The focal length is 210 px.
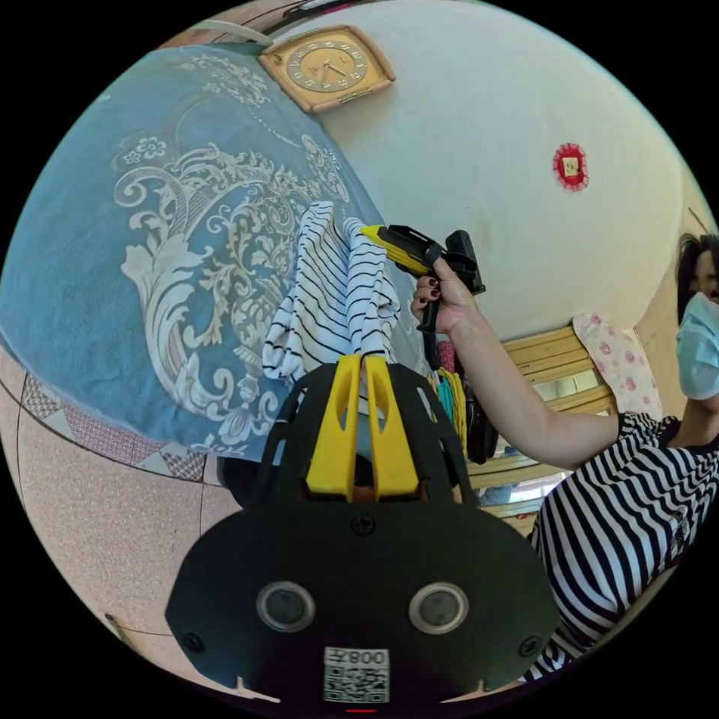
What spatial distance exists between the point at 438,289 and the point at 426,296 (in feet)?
0.073

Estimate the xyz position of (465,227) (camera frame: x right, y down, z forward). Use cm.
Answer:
(57.1, -71.5, 93.4)

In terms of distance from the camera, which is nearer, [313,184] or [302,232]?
[302,232]

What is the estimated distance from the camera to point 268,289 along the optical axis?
221mm

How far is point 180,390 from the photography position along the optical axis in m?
0.119

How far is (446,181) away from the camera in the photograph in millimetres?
726

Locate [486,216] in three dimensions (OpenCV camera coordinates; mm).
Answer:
(669, -758, 848)

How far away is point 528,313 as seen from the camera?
1.448 m

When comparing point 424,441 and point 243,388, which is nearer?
point 424,441

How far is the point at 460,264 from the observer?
0.953 ft

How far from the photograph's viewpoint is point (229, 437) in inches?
6.24

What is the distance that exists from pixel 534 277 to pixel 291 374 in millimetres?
1708

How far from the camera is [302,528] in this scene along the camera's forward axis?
44 mm

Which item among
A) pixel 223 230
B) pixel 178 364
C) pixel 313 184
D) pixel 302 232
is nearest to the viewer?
pixel 178 364

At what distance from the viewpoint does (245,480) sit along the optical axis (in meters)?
0.394

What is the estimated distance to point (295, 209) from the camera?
1.005 feet

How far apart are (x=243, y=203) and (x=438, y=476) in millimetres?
312

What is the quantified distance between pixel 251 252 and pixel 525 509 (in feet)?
7.227

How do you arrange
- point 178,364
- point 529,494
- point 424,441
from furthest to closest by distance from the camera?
1. point 529,494
2. point 178,364
3. point 424,441

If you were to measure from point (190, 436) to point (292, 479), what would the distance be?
0.140m

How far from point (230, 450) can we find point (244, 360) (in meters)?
0.091

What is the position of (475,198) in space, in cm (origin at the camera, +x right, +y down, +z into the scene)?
(57.5, -80.2, 77.4)

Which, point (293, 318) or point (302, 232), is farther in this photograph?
point (302, 232)
